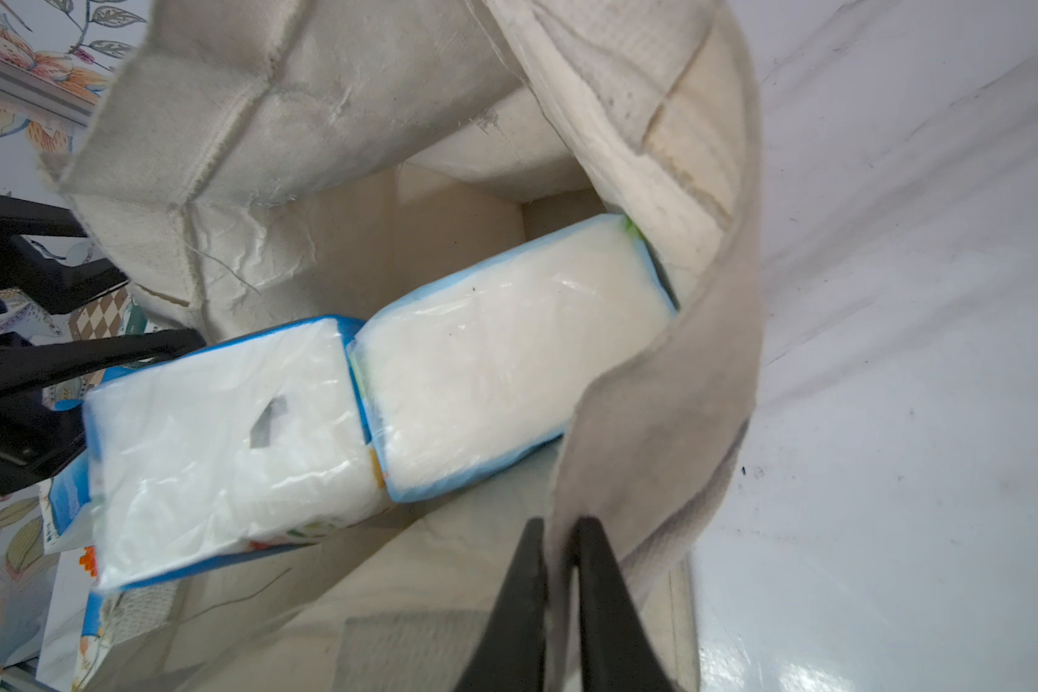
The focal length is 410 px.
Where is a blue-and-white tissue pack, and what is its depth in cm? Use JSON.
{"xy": [479, 360], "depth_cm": 12.1}
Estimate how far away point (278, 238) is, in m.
0.186
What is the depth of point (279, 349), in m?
0.130
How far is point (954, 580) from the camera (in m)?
0.218
